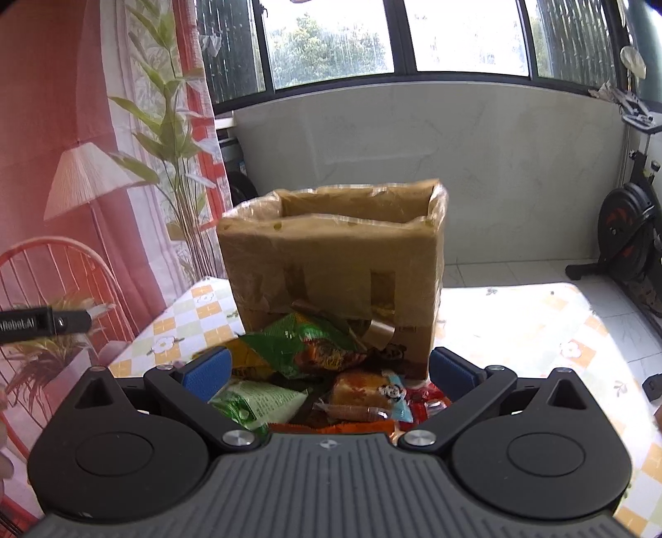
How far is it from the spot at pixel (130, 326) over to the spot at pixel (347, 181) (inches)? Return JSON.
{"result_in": 48.6}
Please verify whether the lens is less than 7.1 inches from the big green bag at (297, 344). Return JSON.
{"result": false}
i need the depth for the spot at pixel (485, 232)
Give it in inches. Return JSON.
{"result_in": 59.8}
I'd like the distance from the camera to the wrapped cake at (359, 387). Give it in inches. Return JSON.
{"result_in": 12.3}
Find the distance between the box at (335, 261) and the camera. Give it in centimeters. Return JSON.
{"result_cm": 34.9}
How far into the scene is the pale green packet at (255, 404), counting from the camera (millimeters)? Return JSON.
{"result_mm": 296}
